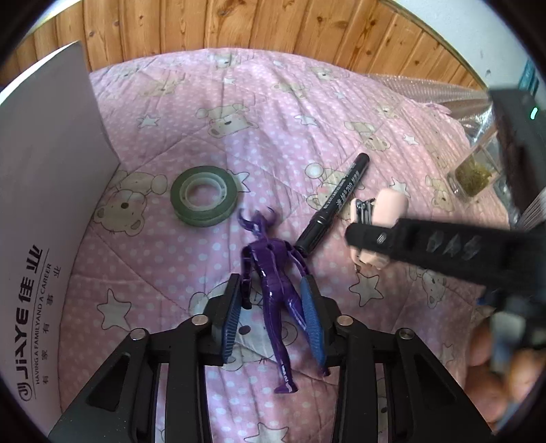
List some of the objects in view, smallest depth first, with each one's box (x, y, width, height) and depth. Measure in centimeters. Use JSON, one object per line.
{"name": "purple toy figure", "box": [238, 208, 71, 185], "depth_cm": 11.8}
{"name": "green tape roll", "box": [171, 166, 67, 61], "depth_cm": 13.8}
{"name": "black marker pen", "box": [294, 153, 76, 104], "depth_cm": 14.5}

